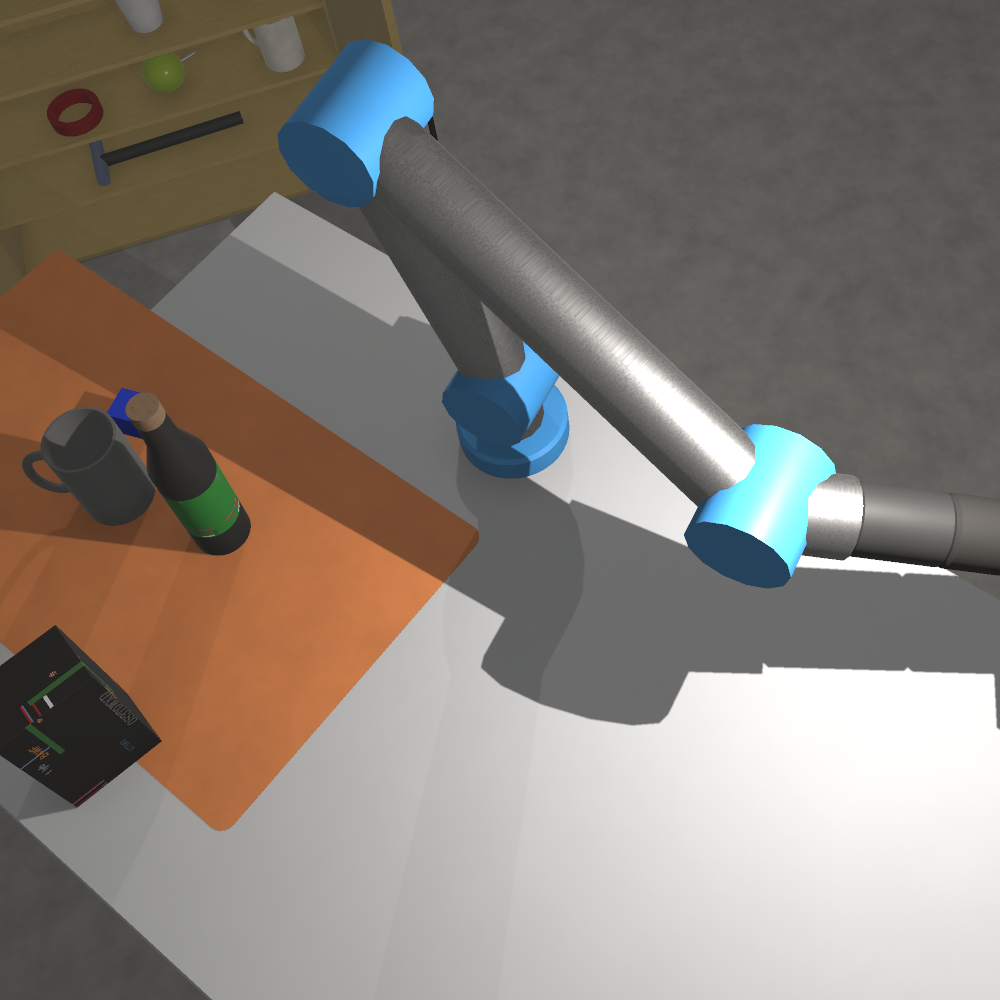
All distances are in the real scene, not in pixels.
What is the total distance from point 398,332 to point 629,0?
5.687ft

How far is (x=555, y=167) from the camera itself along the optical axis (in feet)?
8.484

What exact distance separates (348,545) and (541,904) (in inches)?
15.90

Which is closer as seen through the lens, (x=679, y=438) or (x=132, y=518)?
(x=679, y=438)

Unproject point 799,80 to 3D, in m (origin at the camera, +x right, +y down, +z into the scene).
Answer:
(0.626, -0.877, 2.628)

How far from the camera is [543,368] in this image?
120.5 centimetres

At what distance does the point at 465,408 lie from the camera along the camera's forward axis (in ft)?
3.979

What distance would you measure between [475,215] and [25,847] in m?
1.492

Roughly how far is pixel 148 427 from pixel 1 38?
1.566 m

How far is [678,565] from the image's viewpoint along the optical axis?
4.002 feet

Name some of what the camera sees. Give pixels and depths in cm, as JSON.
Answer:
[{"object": "mug", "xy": [100, 483], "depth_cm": 124.3}]

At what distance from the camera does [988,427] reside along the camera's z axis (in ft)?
7.152

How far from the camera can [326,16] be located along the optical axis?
90.43 inches

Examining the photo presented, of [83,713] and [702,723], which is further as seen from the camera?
[702,723]

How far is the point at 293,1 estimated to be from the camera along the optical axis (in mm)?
2269

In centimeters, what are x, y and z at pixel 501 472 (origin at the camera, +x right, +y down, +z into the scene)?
(0.2, -2.8, 127.5)

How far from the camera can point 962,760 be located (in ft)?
3.604

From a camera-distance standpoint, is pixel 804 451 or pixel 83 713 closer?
pixel 804 451
